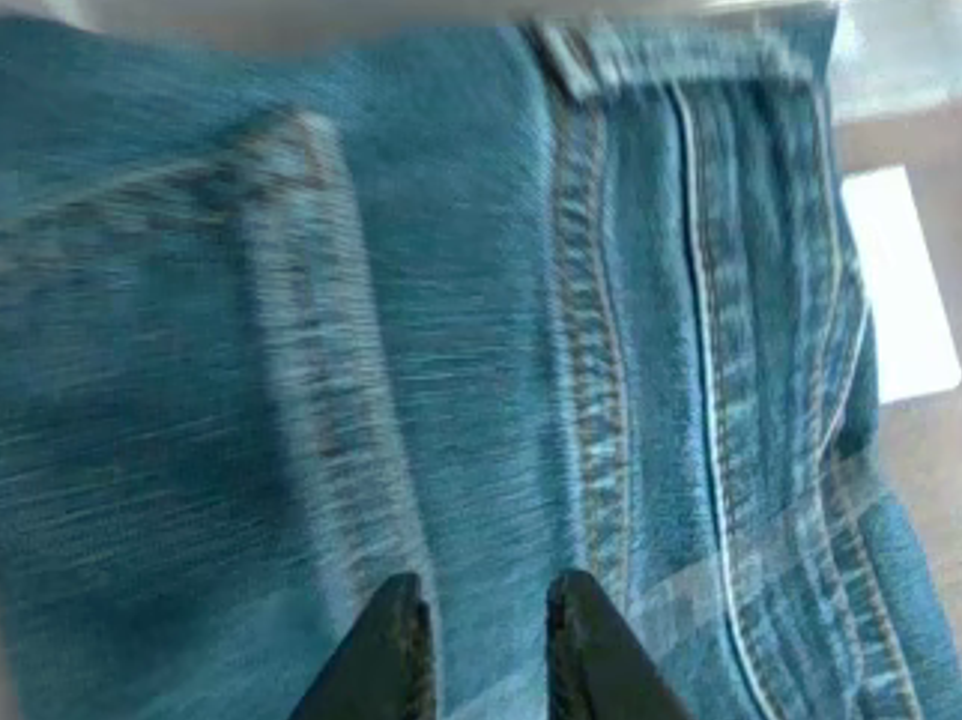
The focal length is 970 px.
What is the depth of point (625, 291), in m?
0.198
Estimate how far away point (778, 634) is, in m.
0.211
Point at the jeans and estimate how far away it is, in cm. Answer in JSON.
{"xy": [398, 297], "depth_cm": 17.5}
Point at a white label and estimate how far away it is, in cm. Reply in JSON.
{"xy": [918, 357], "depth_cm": 32.2}
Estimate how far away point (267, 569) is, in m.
0.156
